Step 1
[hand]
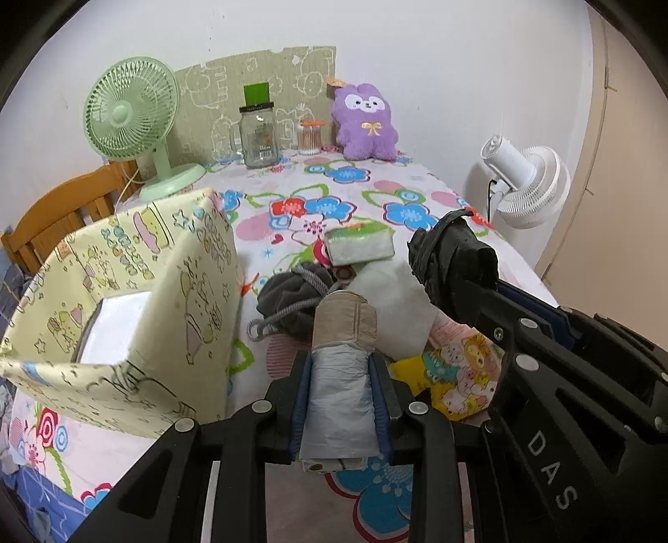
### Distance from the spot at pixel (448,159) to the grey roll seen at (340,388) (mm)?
803

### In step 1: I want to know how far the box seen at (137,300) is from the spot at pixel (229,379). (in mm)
143

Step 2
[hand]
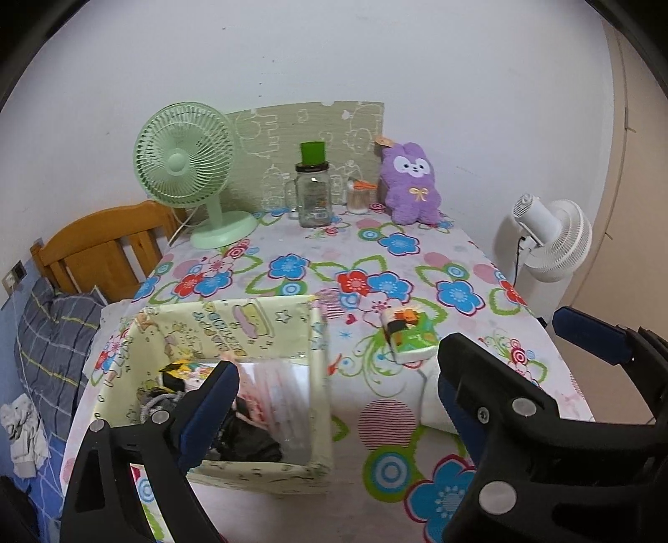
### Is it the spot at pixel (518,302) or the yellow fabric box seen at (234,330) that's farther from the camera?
spot at pixel (518,302)

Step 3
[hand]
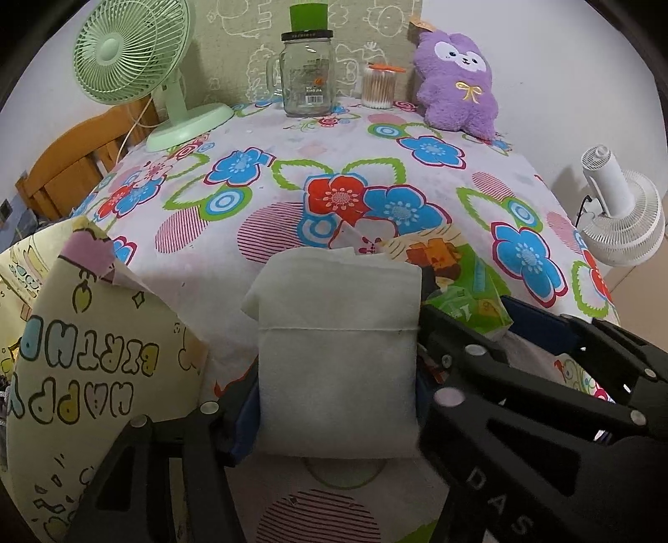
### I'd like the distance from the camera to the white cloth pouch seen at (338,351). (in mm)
95

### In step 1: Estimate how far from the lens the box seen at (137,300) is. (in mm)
207

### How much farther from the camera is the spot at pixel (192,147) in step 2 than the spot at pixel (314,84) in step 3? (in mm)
76

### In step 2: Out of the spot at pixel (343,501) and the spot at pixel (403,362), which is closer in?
spot at pixel (343,501)

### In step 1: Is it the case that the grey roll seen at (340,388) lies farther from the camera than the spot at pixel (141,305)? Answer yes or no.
no

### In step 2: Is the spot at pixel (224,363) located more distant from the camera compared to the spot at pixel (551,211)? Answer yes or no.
no

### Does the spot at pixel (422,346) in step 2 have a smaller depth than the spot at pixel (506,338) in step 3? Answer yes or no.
no

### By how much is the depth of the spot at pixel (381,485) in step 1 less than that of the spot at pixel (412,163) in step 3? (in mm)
116

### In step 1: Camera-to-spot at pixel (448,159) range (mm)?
670

